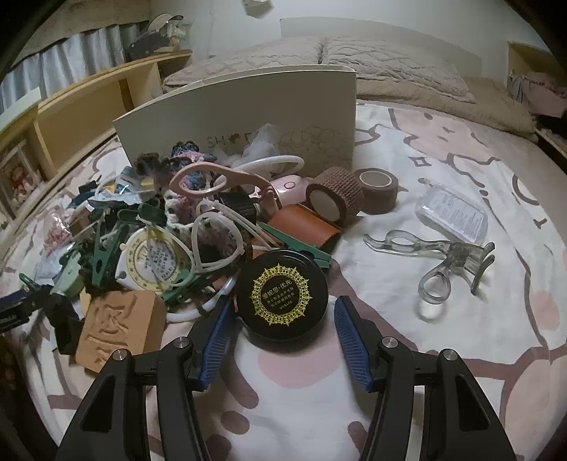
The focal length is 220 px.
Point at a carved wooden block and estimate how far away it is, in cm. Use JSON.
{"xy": [128, 321], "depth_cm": 10.1}
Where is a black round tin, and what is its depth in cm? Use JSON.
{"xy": [282, 293], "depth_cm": 10.3}
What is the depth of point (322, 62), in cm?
64.3
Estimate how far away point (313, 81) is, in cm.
14.4
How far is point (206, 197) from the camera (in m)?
0.14
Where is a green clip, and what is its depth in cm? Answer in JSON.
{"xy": [278, 234], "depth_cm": 13.8}
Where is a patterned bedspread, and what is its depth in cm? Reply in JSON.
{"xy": [278, 402], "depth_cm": 8.3}
